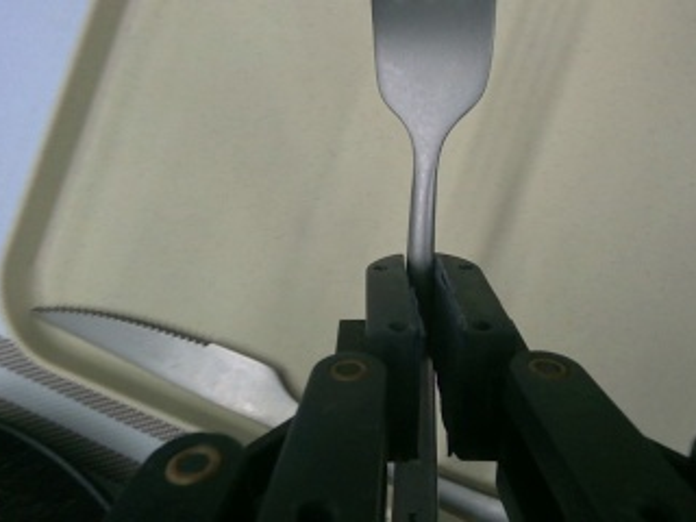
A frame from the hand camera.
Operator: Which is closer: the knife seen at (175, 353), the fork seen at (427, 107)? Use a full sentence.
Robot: From the camera's viewpoint, the closer of the knife seen at (175, 353) and the fork seen at (427, 107) is the fork.
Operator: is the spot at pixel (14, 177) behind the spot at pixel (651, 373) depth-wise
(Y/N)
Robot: Y
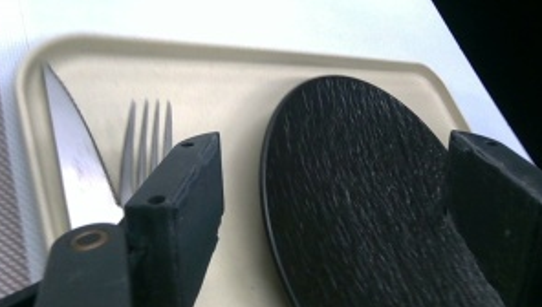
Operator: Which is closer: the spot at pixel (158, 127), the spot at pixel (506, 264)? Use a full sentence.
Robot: From the camera's viewpoint, the closer of the spot at pixel (158, 127) and the spot at pixel (506, 264) is the spot at pixel (506, 264).
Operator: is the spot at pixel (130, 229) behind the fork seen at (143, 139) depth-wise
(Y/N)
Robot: N
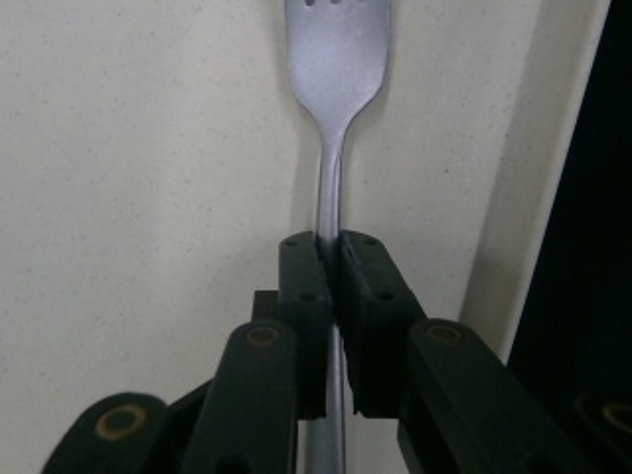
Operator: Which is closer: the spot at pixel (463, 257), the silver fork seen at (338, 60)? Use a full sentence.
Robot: From the camera's viewpoint, the closer of the spot at pixel (463, 257) and the silver fork seen at (338, 60) is the silver fork seen at (338, 60).
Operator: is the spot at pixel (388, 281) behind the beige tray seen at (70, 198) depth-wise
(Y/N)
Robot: N
